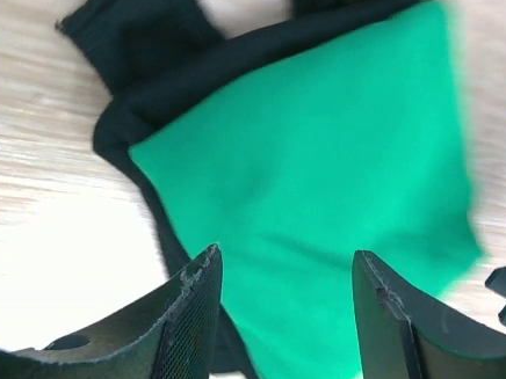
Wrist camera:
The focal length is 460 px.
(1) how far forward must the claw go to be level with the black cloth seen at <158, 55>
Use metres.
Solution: 0.100 metres
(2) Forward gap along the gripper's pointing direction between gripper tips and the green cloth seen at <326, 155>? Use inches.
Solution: 2.7 inches
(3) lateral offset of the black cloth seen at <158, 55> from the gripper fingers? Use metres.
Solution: 0.060 metres to the left
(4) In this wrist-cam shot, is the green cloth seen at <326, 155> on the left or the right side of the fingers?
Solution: Right
